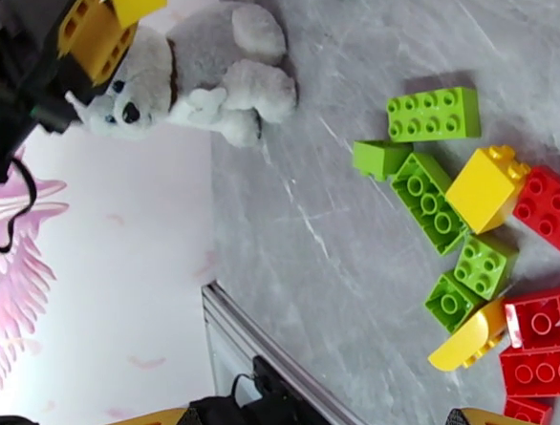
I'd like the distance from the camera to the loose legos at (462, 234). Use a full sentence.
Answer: In camera coordinates, the loose legos at (462, 234) has a depth of 22.8cm.
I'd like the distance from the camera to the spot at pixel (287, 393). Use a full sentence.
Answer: In camera coordinates, the spot at pixel (287, 393) has a depth of 49.8cm.
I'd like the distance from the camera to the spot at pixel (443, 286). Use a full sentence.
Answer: In camera coordinates, the spot at pixel (443, 286) has a depth of 25.1cm.
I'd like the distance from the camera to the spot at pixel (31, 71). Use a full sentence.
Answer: In camera coordinates, the spot at pixel (31, 71) has a depth of 15.1cm.
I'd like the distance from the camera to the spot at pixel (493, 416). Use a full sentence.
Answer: In camera coordinates, the spot at pixel (493, 416) has a depth of 7.5cm.
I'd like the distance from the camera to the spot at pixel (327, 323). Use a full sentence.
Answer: In camera coordinates, the spot at pixel (327, 323) has a depth of 40.9cm.
